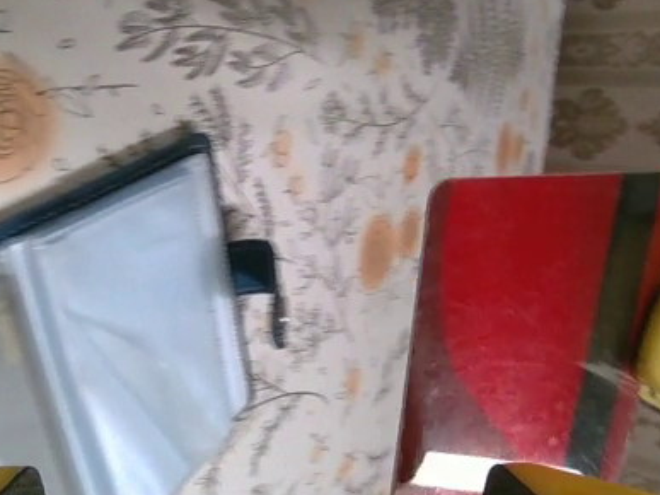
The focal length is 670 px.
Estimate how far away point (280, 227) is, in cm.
25.8
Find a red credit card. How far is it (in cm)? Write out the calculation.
Pixel: (543, 267)
Edges: (407, 400), (629, 429)
Size in the image = √((629 − 407)² + (429 − 400)²) = 224 px
Actual size ≈ 3.9 cm
Depth = focal length × actual size ÷ size in the image = 670 × 3.9 ÷ 224 = 11.7 cm
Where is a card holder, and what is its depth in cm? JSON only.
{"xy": [69, 345], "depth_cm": 16.7}
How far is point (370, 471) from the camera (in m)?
0.377
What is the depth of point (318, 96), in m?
0.266
